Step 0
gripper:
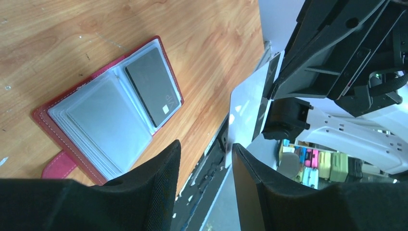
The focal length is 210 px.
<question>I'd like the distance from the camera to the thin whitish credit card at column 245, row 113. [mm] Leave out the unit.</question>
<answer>140</answer>
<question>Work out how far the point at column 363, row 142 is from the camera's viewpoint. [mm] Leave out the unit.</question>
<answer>379</answer>
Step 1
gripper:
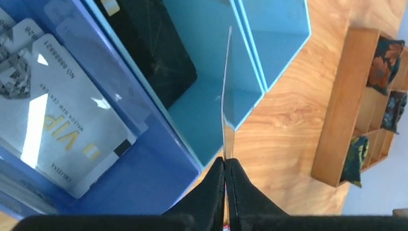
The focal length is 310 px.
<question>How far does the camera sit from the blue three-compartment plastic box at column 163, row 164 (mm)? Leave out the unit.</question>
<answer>208</answer>
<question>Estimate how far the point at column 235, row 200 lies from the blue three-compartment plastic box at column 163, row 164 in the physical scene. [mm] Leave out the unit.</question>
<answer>125</answer>
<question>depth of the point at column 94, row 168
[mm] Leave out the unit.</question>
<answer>215</answer>
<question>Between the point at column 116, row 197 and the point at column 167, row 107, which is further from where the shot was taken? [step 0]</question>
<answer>point at column 167, row 107</answer>
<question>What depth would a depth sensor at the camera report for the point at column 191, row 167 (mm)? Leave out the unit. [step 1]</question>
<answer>188</answer>
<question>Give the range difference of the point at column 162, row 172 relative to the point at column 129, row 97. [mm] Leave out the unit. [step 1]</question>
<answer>37</answer>
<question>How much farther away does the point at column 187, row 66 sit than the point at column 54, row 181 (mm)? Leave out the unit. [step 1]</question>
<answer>49</answer>
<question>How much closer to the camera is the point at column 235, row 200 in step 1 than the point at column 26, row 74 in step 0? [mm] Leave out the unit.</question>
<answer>66</answer>
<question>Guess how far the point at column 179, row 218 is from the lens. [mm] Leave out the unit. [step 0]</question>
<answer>346</answer>
